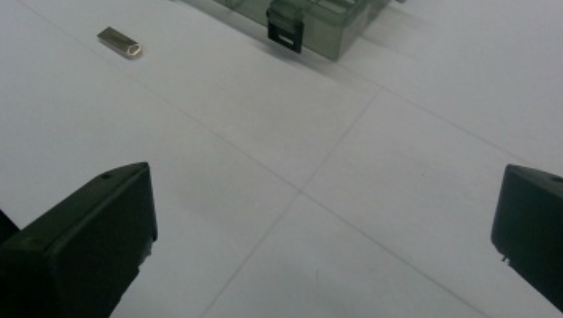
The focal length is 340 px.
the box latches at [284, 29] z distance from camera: 22.5 centimetres
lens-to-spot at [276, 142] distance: 21.0 centimetres
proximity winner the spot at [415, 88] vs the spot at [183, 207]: the spot at [183, 207]
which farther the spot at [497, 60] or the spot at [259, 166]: the spot at [497, 60]
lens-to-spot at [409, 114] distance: 21.6 centimetres
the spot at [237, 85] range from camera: 23.2 centimetres
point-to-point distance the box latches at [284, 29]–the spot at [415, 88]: 9.6 centimetres
